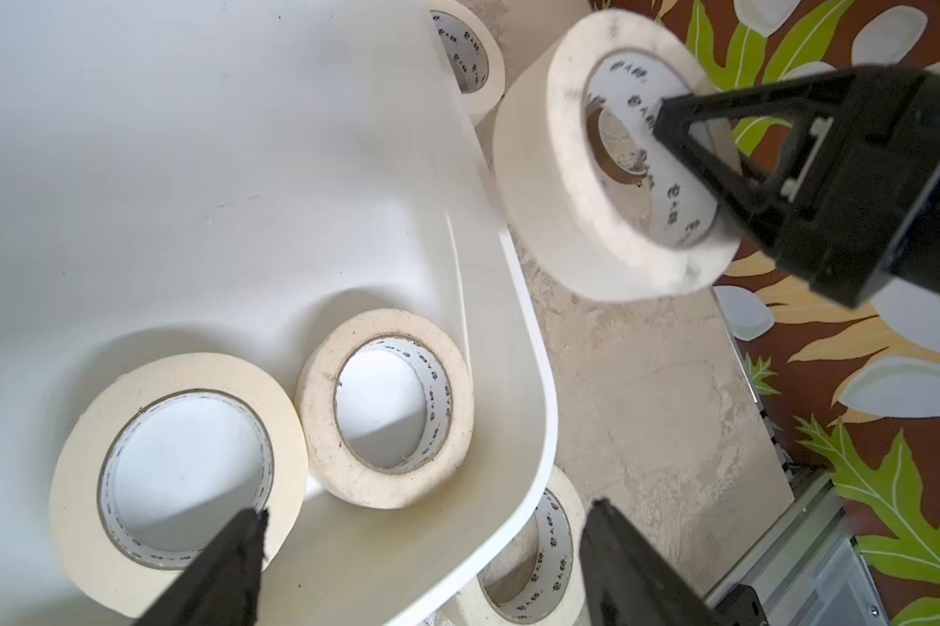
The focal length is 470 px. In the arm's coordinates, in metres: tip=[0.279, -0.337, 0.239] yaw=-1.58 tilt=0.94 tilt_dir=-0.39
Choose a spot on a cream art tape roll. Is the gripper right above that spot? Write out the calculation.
Cream art tape roll: pixel (620, 63)
Spot straight below the gripper: (279, 495)
Error right in the picture ≈ 0.093 m
Error up in the picture ≈ 0.164 m
Picture right, in the arm's axes = (cos(yaw), sin(yaw)) = (cos(-1.58), sin(-1.58)) = (-0.009, -1.000)
Picture up, in the arm's axes = (-sin(yaw), cos(yaw)) = (1.000, -0.009)
Move = error right × picture right + error up × picture up = 0.093 × (-0.009, -1.000) + 0.164 × (1.000, -0.009) = (0.163, -0.094) m
Goal = tip + move = (0.279, -0.337) + (0.163, -0.094) = (0.442, -0.431) m
Length of the move = √(0.163² + (-0.094)²) = 0.188 m
Lined up (within 0.02 m)? 0.188 ≥ 0.02, so no
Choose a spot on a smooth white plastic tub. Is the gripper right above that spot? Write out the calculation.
Smooth white plastic tub: pixel (128, 140)
Spot straight below the gripper: (279, 495)
Error right in the picture ≈ -0.113 m
Error up in the picture ≈ 0.200 m
Picture right, in the arm's axes = (cos(yaw), sin(yaw)) = (cos(-1.58), sin(-1.58)) = (-0.009, -1.000)
Picture up, in the arm's axes = (-sin(yaw), cos(yaw)) = (1.000, -0.009)
Move = error right × picture right + error up × picture up = -0.113 × (-0.009, -1.000) + 0.200 × (1.000, -0.009) = (0.201, 0.111) m
Goal = tip + move = (0.279, -0.337) + (0.201, 0.111) = (0.480, -0.226) m
Length of the move = √(0.201² + 0.111²) = 0.230 m
Lined up (within 0.02 m)? 0.230 ≥ 0.02, so no
